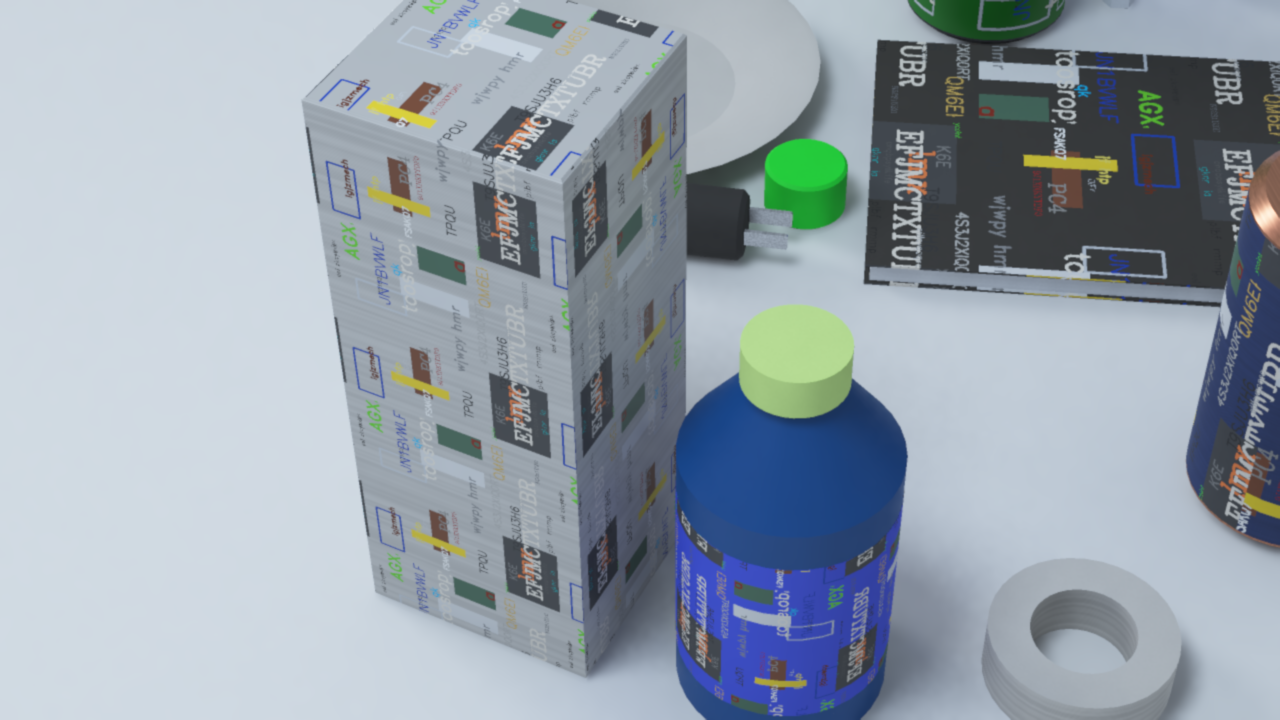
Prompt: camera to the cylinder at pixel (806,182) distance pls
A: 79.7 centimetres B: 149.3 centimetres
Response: A

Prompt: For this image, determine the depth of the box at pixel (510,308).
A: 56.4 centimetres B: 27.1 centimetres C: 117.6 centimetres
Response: A

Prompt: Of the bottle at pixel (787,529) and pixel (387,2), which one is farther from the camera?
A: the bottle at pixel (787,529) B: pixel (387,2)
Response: B

